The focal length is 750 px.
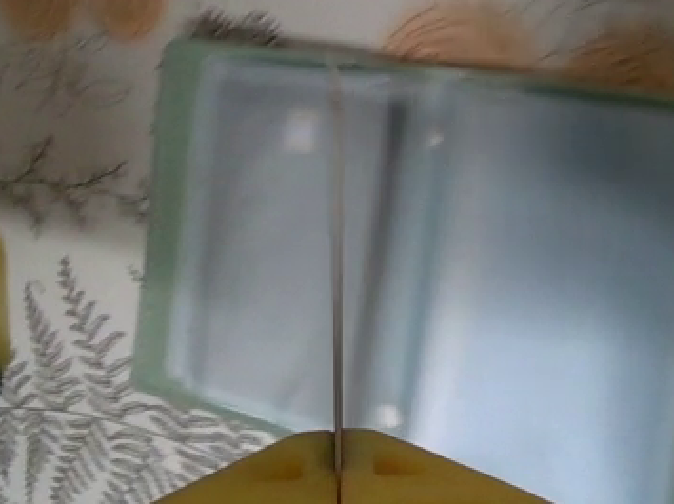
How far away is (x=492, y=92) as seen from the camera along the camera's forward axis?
0.175m

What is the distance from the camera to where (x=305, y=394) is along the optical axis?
0.207 m

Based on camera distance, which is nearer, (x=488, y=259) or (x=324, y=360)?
(x=488, y=259)

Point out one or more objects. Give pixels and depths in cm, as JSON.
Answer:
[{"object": "holder", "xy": [513, 301], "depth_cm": 17.9}, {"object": "card", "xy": [339, 244], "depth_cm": 19.6}]

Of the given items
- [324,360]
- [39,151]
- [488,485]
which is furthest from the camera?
[39,151]

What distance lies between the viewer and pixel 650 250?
16.5 centimetres

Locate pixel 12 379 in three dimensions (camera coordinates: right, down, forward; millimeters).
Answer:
(-113, 44, 261)

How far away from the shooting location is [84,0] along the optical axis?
0.229m

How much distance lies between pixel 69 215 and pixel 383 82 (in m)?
0.117

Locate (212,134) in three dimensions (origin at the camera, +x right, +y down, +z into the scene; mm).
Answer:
(-35, -33, 205)

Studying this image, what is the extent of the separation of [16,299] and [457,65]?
171 mm

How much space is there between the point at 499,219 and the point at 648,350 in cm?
4.4

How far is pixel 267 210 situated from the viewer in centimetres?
20.1

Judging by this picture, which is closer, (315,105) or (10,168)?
(315,105)

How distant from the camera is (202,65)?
0.211 m

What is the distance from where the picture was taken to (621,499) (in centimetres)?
17.4

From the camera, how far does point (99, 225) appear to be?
236 millimetres

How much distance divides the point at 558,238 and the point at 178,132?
0.359 feet
